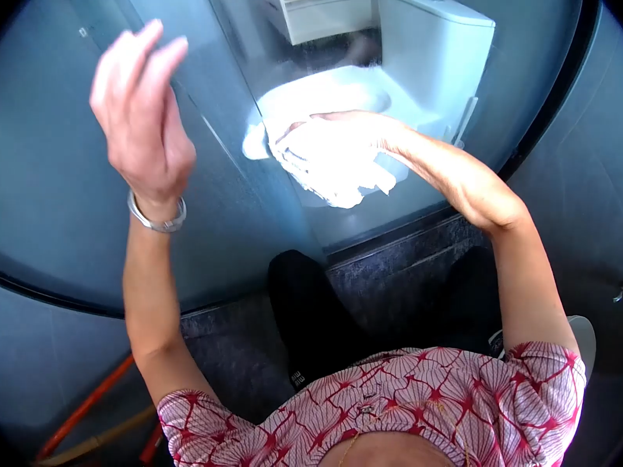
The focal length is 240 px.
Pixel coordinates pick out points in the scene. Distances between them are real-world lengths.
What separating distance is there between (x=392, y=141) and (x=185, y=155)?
0.20 meters

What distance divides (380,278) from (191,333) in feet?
2.49

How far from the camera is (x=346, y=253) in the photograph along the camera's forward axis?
80.4cm

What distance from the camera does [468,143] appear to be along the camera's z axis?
0.75m

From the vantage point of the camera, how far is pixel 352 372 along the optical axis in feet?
0.86

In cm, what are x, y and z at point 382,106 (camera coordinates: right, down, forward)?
(24.2, -43.0, 70.8)

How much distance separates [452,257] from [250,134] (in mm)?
792

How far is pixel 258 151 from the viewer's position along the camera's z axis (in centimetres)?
26.8

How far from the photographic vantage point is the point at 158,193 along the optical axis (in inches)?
5.75

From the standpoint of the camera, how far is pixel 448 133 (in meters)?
0.73

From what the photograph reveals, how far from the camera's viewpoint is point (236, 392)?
2.272ft

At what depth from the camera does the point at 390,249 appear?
31.70 inches

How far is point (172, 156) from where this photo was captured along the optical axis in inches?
5.32

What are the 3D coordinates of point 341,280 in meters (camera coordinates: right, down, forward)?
(0.103, 0.160, 0.812)

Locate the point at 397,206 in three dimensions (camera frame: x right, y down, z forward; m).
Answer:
(0.292, -0.091, 0.774)

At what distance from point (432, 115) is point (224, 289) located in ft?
2.96

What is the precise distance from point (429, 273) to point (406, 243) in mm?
137
